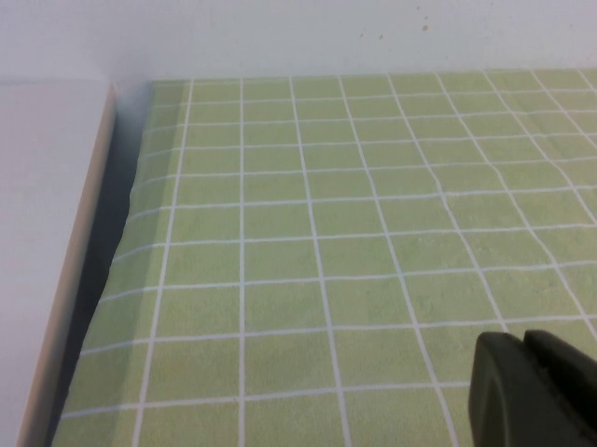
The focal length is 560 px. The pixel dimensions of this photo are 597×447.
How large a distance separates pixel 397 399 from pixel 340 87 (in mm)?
382

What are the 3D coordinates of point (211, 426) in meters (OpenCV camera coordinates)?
(-0.042, 0.097, 0.281)

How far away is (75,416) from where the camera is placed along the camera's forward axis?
286 millimetres

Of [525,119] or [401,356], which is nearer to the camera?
[401,356]

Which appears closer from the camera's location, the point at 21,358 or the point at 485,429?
the point at 485,429

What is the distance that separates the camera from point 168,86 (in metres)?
0.590

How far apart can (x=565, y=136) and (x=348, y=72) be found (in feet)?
0.754

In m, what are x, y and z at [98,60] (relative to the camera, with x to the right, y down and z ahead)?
(-0.202, -0.176, 0.584)

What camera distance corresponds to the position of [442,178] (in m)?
0.457

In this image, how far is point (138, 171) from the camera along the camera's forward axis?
471mm

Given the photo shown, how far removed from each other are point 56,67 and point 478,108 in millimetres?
429

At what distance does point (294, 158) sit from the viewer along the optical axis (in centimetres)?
48.0

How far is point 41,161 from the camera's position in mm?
477

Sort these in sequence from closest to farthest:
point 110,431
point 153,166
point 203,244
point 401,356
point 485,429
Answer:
point 485,429 < point 110,431 < point 401,356 < point 203,244 < point 153,166

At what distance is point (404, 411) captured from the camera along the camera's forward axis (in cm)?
28.8

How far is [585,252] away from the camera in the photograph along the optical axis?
0.385 metres

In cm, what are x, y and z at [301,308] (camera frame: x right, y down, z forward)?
(0.4, 4.7, 34.3)

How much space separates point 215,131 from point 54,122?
0.152 metres

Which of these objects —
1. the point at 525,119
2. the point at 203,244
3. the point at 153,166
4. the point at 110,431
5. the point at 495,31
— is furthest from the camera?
the point at 495,31

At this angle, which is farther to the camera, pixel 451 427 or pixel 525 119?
pixel 525 119

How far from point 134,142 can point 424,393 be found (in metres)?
0.466

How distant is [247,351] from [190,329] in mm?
38

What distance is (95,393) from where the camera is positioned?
0.973ft
